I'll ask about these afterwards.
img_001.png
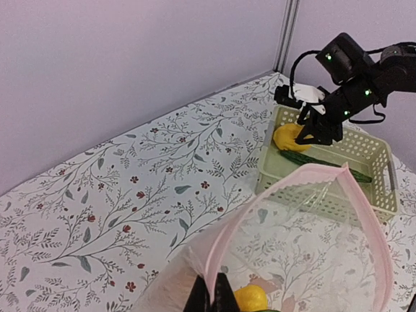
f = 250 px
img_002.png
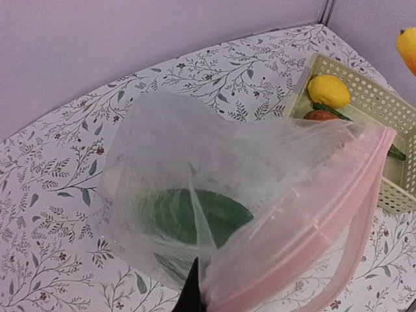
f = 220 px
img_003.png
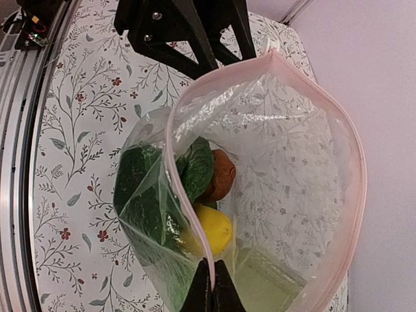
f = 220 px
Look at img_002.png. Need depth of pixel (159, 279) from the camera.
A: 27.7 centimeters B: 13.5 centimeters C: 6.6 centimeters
A
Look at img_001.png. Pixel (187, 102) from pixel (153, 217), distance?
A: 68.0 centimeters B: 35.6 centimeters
B
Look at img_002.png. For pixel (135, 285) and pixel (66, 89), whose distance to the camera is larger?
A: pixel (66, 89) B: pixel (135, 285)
A
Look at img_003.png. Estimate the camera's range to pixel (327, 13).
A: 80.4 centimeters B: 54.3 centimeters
B
